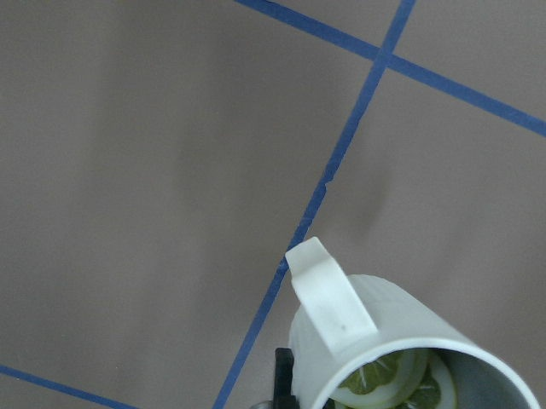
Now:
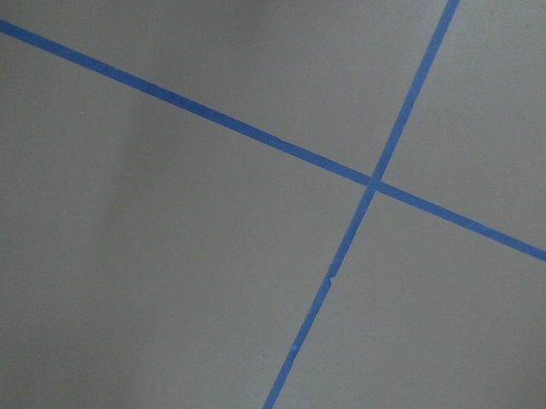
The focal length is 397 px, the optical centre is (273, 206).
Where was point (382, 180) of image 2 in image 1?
[393, 52]
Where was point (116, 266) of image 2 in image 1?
[66, 165]
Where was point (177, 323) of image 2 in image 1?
[143, 234]
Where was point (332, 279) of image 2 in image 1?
[327, 184]
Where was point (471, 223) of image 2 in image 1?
[512, 111]
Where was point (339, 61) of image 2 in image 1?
out of view
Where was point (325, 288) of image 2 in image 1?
[319, 195]
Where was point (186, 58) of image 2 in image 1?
out of view
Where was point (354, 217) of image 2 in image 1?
[356, 103]
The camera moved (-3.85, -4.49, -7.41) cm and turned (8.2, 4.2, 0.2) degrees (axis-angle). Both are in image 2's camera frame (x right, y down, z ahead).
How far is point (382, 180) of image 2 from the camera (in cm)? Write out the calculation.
Same point in image 1: (393, 52)
Lens distortion: small
With the camera's turn undone = (393, 52) rotated by (-8.2, -4.2, -0.2) degrees = (357, 116)
Shift in y = 116 − 180 = -64 px
Pixels from centre = 116 − 206 = -90 px
Depth = (focal length × move down − pixels from centre × move ahead) ÷ shift = (397 × (-4.49) − (-90) × (-7.41)) ÷ (-64) = (-1782.53 − 666.9) ÷ (-64) = -2449.43 ÷ (-64) = 38.3 cm
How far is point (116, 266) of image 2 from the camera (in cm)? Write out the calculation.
Same point in image 1: (66, 165)
Lens distortion: small
With the camera's turn undone = (66, 165) rotated by (-8.2, -4.2, -0.2) degrees = (28, 222)
Shift in x = 28 − 116 = -88 px
Pixels from centre = 28 − 273 = -245 px
Depth = (focal length × move right − pixels from centre × move ahead) ÷ shift = (397 × (-3.85) − (-245) × (-7.41)) ÷ (-88) = (-1528.45 − 1815.45) ÷ (-88) = -3343.9 ÷ (-88) = 38.0 cm
